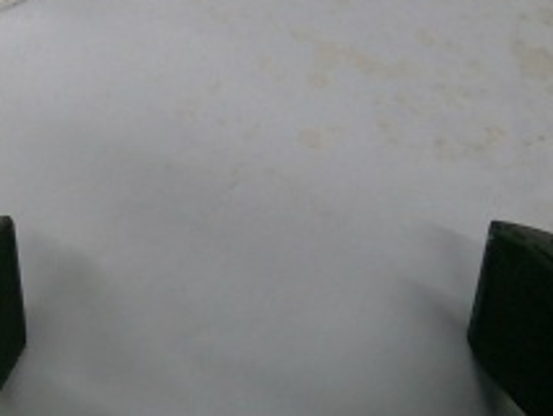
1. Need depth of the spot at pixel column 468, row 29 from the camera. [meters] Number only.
0.145
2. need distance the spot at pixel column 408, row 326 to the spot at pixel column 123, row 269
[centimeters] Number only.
5.3
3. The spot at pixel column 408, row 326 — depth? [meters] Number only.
0.105
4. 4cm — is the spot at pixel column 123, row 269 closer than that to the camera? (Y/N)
N
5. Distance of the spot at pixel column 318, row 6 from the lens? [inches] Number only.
5.6
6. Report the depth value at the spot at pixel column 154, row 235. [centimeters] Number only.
10.7
